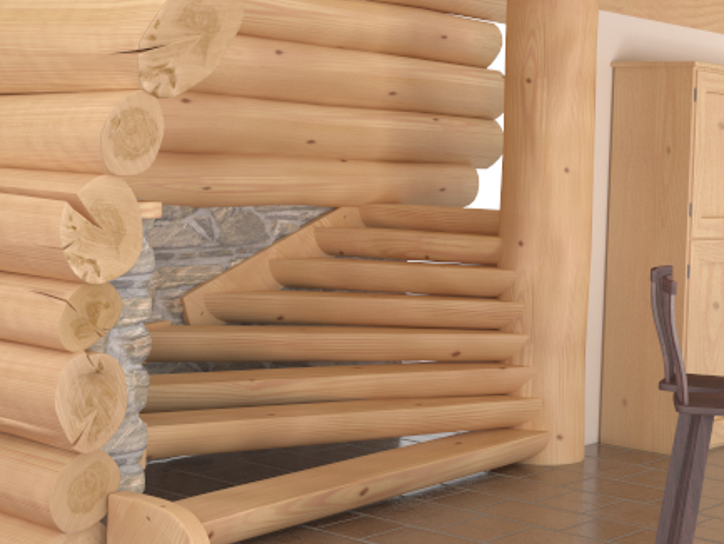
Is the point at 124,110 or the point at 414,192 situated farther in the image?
the point at 414,192

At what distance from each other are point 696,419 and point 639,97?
146 inches

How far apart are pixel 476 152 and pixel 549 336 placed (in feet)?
6.43

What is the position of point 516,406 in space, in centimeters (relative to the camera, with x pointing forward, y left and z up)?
(848, -88, -76)

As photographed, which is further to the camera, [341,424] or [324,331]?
[324,331]

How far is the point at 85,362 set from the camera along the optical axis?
6.25 m

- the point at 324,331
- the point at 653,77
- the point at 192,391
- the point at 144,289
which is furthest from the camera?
the point at 653,77

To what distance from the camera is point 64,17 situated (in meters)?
6.29

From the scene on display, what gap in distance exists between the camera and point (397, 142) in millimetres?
9516

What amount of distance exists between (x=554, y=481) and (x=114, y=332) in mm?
2862

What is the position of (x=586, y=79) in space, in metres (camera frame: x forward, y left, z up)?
(8.61, -1.32, 1.13)

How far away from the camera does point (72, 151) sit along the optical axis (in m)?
6.27

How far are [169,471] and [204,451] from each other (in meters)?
1.11

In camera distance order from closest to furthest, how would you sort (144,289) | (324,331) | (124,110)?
(124,110) → (144,289) → (324,331)

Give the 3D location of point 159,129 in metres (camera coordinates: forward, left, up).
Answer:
(6.29, 0.86, 0.61)

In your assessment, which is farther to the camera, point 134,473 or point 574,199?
point 574,199

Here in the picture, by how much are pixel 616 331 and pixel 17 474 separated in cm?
419

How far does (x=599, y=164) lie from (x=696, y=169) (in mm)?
621

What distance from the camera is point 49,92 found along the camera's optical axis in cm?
658

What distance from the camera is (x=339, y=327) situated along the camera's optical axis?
860 cm

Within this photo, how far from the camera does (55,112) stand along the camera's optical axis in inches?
250

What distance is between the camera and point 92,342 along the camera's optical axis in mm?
6320

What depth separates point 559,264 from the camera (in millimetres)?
8641
